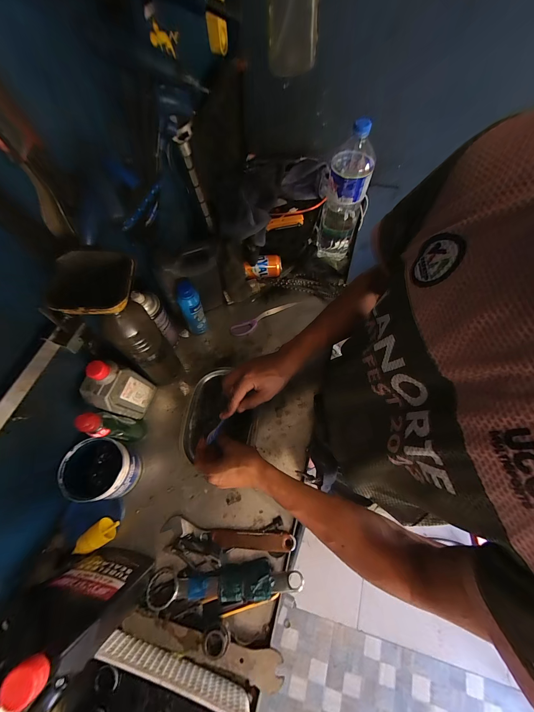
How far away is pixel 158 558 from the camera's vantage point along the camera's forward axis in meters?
0.469

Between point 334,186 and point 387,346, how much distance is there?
1.474 feet

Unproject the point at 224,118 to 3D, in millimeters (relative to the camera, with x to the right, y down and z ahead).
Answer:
(-99, -548, 591)

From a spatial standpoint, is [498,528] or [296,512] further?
[296,512]

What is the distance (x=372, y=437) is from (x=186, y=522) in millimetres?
388

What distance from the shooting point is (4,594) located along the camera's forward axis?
0.409 metres

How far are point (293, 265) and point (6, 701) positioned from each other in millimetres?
790

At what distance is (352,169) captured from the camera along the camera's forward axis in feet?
1.862

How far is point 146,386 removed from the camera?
537 millimetres

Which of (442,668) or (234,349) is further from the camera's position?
(442,668)

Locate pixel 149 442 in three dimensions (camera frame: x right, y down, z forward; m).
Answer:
(-0.257, 0.189, 0.559)

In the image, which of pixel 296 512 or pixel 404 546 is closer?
pixel 404 546

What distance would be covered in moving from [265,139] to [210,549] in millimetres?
1028

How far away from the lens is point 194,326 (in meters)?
0.618

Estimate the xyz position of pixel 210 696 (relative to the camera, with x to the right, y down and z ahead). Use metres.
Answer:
(-0.078, 0.474, 0.357)

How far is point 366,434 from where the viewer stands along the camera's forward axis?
34.0 centimetres

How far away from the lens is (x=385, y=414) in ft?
1.002

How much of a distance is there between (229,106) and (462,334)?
2.344ft

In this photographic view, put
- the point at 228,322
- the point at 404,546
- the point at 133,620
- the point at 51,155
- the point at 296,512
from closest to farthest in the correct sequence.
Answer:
the point at 51,155 → the point at 404,546 → the point at 296,512 → the point at 133,620 → the point at 228,322

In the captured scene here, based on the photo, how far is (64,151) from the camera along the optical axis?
0.970ft

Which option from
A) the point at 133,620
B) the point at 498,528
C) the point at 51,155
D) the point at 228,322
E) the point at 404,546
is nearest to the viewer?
the point at 498,528

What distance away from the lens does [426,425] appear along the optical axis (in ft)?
0.764

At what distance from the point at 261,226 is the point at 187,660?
0.851 m
